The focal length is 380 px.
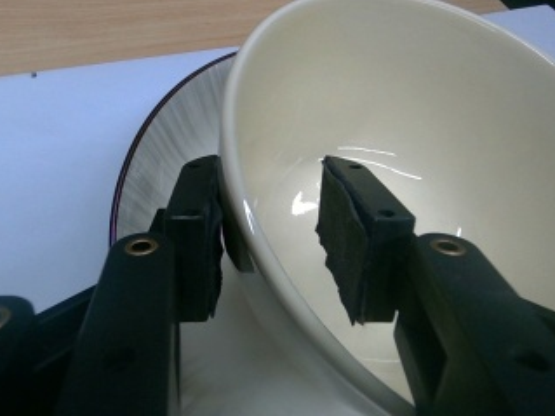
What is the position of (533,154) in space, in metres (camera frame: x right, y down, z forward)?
(0.077, -0.016, 0.120)

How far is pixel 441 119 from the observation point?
5.25 inches

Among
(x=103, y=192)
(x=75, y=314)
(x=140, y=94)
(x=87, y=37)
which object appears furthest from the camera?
(x=87, y=37)

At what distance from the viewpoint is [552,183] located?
0.116 metres

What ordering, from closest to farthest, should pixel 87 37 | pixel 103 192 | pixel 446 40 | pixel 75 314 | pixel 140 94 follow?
pixel 75 314 < pixel 446 40 < pixel 103 192 < pixel 140 94 < pixel 87 37

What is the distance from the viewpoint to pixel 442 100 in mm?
129

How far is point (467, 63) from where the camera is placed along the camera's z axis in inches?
4.74

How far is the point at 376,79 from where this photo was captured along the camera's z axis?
127 millimetres

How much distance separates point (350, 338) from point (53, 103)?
14.9 cm

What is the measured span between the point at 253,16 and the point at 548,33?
23.6 centimetres

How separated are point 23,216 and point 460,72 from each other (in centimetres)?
15.3

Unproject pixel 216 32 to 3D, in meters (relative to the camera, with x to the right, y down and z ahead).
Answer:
(-0.038, -0.109, 0.231)

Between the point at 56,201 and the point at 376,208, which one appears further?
the point at 56,201

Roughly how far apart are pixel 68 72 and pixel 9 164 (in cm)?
5.2

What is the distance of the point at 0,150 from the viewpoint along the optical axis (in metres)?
0.134

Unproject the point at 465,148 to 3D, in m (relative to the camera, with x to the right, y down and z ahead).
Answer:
(0.064, -0.020, 0.134)

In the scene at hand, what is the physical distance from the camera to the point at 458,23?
0.114 metres

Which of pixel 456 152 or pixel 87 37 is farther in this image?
pixel 87 37

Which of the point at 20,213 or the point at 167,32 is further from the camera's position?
the point at 167,32

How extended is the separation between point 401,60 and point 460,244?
0.079m

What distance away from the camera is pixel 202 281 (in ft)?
0.213

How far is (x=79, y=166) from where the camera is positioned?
140mm

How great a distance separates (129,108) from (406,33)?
112 mm
